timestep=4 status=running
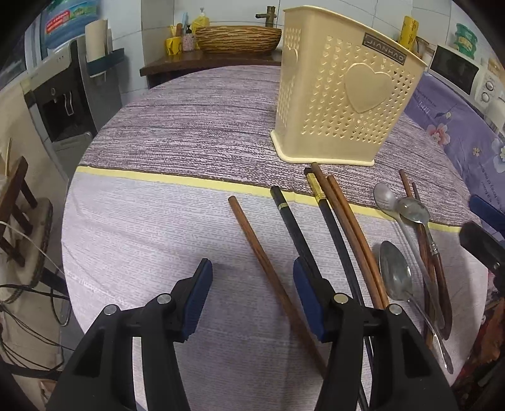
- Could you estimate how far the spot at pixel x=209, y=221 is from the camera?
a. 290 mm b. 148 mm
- b
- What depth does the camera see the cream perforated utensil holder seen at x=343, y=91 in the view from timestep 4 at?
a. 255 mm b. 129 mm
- b
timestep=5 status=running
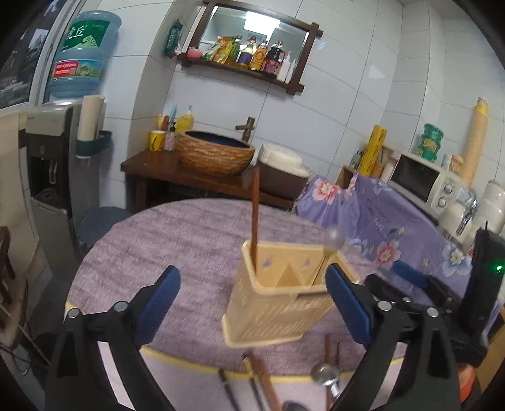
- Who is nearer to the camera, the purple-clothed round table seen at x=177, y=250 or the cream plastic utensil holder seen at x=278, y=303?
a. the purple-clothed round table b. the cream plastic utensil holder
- b
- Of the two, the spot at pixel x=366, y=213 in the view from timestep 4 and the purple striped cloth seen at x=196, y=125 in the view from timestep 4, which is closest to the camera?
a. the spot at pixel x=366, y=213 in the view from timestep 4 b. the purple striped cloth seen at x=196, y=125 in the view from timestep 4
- a
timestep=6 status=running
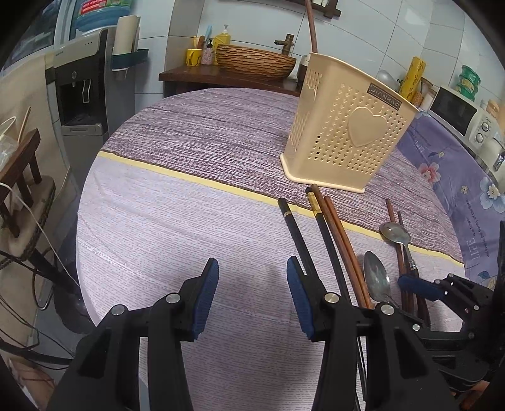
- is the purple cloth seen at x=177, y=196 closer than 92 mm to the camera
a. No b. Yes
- a
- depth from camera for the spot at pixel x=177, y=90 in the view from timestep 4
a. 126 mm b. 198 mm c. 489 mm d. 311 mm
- d
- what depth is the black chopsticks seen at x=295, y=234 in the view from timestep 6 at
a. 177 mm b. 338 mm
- a
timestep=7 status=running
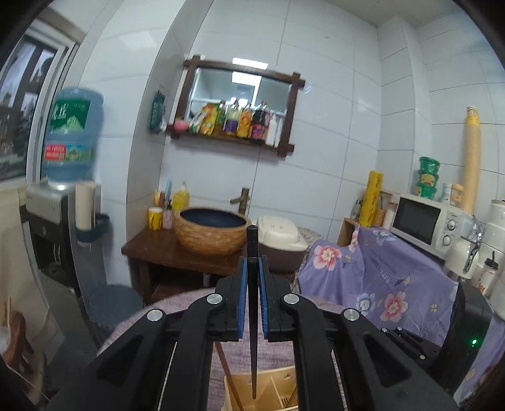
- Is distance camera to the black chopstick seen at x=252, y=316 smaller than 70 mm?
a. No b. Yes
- a
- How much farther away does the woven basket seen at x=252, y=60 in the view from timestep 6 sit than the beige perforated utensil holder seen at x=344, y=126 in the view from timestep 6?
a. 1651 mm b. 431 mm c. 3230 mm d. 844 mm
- b
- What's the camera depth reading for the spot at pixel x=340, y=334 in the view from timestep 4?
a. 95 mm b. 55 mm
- b
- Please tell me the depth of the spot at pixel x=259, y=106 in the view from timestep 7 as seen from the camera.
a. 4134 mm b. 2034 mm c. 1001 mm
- c
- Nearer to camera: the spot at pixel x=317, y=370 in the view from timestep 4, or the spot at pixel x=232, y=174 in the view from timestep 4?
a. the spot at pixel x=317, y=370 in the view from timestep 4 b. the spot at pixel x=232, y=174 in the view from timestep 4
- a
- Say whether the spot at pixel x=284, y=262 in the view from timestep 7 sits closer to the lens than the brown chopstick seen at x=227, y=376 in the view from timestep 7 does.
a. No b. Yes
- a
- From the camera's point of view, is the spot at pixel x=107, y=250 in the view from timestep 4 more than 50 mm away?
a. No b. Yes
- b
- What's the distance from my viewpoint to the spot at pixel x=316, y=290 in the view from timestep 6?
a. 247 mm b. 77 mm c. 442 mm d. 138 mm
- b
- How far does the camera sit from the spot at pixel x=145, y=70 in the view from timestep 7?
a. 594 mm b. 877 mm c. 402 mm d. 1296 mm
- a
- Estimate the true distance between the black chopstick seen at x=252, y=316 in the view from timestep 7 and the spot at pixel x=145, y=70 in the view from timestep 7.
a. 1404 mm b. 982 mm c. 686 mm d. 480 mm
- b
